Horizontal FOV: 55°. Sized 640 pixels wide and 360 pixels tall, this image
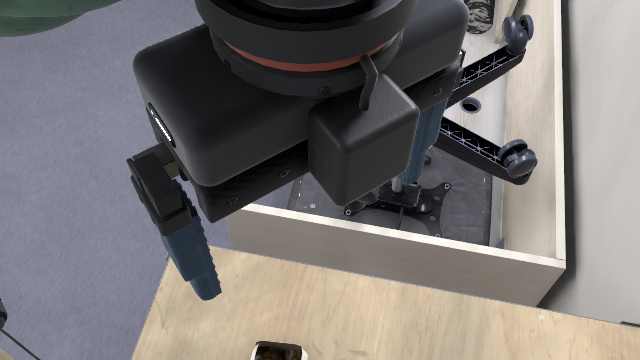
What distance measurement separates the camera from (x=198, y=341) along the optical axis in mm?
793

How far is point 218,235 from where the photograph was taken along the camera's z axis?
2.569 m

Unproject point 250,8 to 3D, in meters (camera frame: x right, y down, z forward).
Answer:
(-0.020, -0.048, 0.172)

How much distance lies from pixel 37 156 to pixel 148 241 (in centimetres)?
71.7

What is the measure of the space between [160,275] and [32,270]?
52.0cm

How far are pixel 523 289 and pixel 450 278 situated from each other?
149 mm

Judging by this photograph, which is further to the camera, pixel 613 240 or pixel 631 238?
pixel 613 240

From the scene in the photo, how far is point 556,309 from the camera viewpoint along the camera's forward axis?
4.142 ft

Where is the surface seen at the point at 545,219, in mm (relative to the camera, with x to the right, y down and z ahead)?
(480, 84, 1301)

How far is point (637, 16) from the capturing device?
109.7 cm

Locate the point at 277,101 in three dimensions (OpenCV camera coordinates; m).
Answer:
(-0.013, -0.024, 0.188)

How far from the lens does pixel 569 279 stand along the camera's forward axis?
47.81 inches

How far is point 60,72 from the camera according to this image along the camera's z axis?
3.072 meters

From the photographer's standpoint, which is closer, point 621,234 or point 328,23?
point 328,23

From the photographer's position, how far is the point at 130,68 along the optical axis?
309.2 centimetres

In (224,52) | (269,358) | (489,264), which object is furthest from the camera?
(489,264)

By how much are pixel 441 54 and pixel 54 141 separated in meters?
2.911

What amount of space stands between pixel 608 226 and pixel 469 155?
13.18 inches

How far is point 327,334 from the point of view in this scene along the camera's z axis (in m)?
0.800

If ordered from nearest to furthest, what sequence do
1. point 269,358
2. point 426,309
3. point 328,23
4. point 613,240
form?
point 328,23, point 269,358, point 426,309, point 613,240

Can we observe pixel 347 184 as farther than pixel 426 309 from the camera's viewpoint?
No

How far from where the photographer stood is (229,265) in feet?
2.799

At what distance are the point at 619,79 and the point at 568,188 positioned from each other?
11.12 inches
